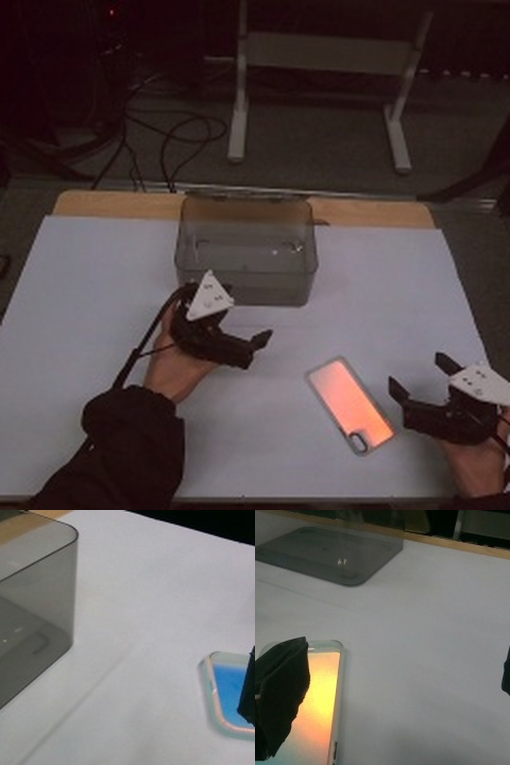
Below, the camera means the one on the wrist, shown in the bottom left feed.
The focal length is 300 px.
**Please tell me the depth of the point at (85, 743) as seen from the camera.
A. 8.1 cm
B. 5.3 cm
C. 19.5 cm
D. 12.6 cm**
C

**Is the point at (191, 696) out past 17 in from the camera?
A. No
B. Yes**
A

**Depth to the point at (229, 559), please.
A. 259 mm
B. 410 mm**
B

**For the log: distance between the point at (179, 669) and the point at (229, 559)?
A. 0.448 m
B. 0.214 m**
B

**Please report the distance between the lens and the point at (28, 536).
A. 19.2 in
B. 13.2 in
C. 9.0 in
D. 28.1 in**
C

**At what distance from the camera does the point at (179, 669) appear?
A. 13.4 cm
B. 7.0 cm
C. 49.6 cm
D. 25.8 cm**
D

